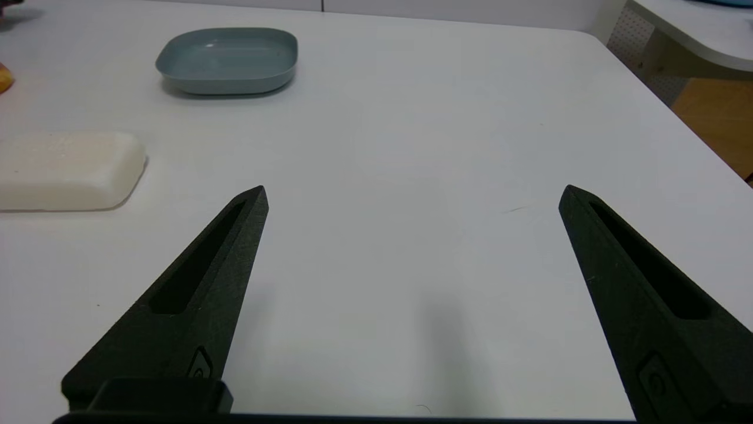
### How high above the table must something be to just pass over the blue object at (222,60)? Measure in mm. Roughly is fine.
Roughly 20 millimeters.

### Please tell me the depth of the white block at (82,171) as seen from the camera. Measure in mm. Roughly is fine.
Roughly 241 millimeters.

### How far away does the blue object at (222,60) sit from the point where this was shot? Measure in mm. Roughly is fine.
Roughly 430 millimeters.

